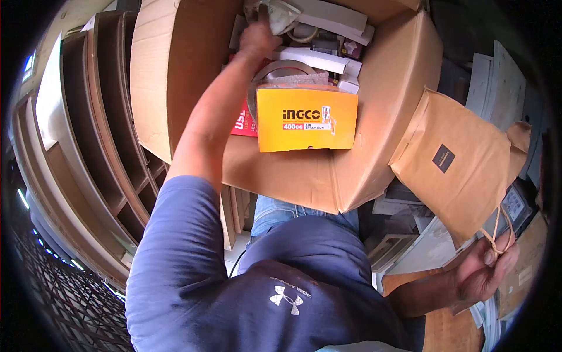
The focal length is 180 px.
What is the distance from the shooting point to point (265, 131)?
0.34 metres

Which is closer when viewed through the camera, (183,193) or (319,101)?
(183,193)

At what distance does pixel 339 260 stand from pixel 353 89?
1.373ft

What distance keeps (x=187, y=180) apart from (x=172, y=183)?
0.02 metres

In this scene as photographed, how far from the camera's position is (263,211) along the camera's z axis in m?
0.54

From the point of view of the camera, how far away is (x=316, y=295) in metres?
0.18

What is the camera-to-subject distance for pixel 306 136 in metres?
0.36

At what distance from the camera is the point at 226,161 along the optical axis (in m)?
0.41

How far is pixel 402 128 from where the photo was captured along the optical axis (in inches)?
10.10

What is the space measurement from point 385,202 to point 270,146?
80.8cm

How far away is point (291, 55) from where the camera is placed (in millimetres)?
389

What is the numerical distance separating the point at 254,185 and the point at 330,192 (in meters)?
0.17

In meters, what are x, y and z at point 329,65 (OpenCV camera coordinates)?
(0.118, -0.262, 0.363)

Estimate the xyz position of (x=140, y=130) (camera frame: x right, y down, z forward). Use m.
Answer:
(-0.364, -0.117, 0.354)

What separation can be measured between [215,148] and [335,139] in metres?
0.25

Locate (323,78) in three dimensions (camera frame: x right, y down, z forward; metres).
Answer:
(0.110, -0.245, 0.402)

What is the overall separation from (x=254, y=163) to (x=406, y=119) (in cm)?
33.6

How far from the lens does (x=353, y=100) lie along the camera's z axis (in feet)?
1.11

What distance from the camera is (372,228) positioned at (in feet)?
5.22
